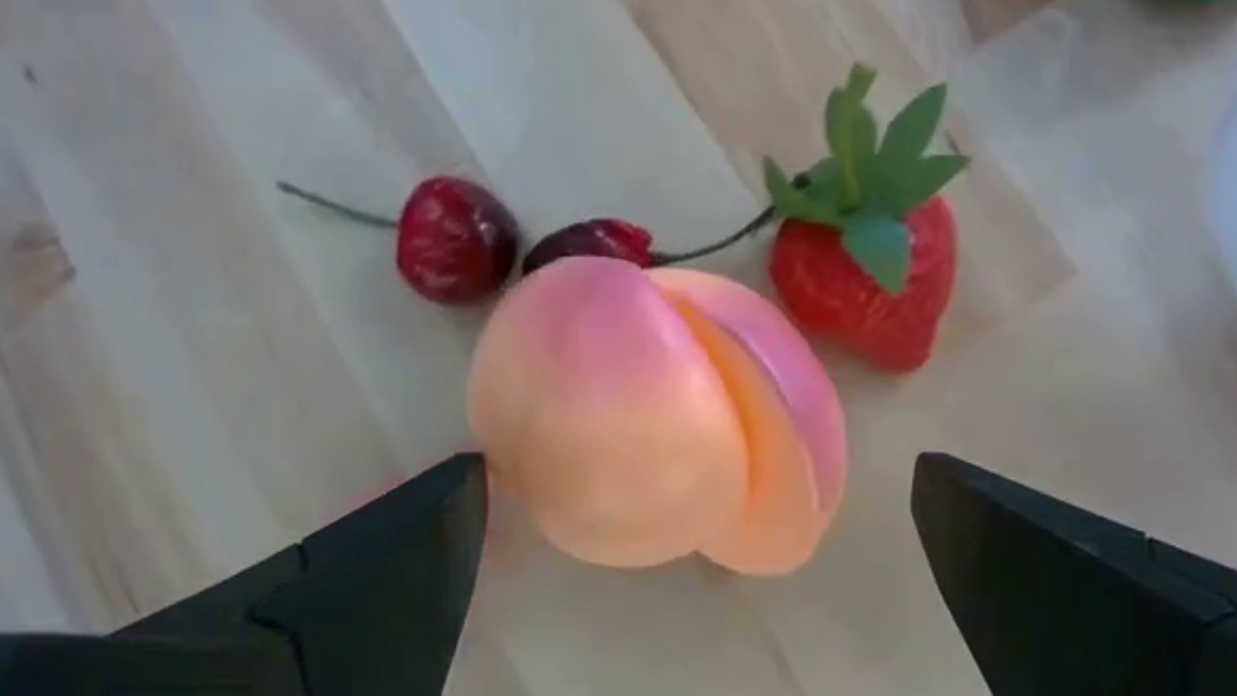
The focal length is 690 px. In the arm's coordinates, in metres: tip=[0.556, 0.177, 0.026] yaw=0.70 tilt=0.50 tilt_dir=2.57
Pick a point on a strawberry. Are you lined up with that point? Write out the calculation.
Strawberry: at (870, 262)
Where the gripper would land: (720, 486)
Offset right in the picture ≈ 0.025 m
Offset up in the picture ≈ 0.035 m
Picture right, in the arm's axes = (cos(yaw), sin(yaw)) = (cos(0.70), sin(0.70)) = (0.765, 0.644)
Picture up, in the arm's axes = (-sin(yaw), cos(yaw)) = (-0.644, 0.765)
Move = offset right × picture right + offset up × picture up = 0.025 × (0.765, 0.644) + 0.035 × (-0.644, 0.765) = (-0.003, 0.043) m
New position = tip + move = (0.556, 0.177) + (-0.003, 0.043) = (0.553, 0.220) m
Length of the move = √((-0.003)² + 0.043²) = 0.043 m
Lined up (within 0.02 m)? 0.043 ≥ 0.02, so no
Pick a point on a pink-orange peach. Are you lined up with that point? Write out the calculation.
Pink-orange peach: at (660, 421)
Where the gripper would land: (720, 486)
Offset right in the picture ≈ -0.008 m
Offset up in the picture ≈ 0.009 m
Picture right, in the arm's axes = (cos(yaw), sin(yaw)) = (cos(0.70), sin(0.70)) = (0.765, 0.644)
Picture up, in the arm's axes = (-sin(yaw), cos(yaw)) = (-0.644, 0.765)
Move = offset right × picture right + offset up × picture up = -0.008 × (0.765, 0.644) + 0.009 × (-0.644, 0.765) = (-0.012, 0.002) m
New position = tip + move = (0.556, 0.177) + (-0.012, 0.002) = (0.544, 0.179) m
Length of the move = √((-0.012)² + 0.002²) = 0.012 m
Lined up (within 0.02 m)? 0.012 < 0.02, so yes
